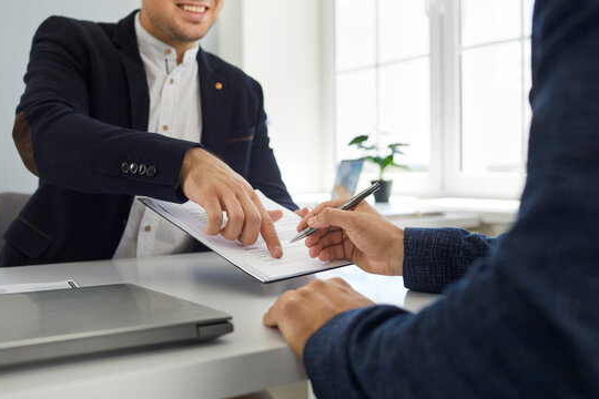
How long is the black pen at (342, 207) at its longest point? Roughly is fine.
approximately 14 centimeters
Along the viewing direction, how far away is the black pen at (342, 207)? Roughly is fine.
approximately 118 centimeters
Could you work out the distance between the white dress shirt at (171, 124) and the white contract document at (250, 253)? Roughly is fine.
approximately 61 centimeters
What is the longest measurement of the white contract document at (250, 253)? Roughly is fine.
approximately 28 centimeters
From the camera, how far is the white dress shirt at (171, 124)? Roughly is fine.
approximately 168 centimeters
